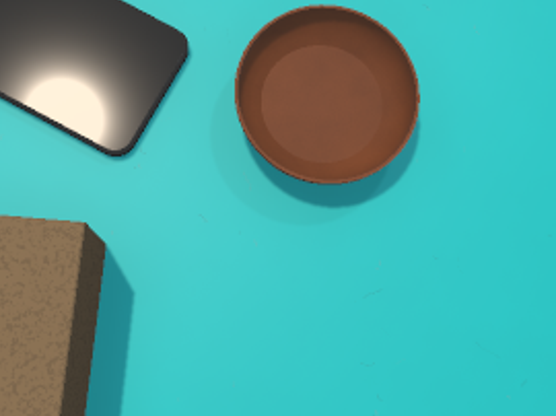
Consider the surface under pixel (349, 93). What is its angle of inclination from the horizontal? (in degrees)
0 degrees
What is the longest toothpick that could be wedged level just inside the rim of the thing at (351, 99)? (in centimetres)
9.2 cm
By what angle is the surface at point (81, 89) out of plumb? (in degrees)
90 degrees
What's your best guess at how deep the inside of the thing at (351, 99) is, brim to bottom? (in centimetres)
2.0 cm
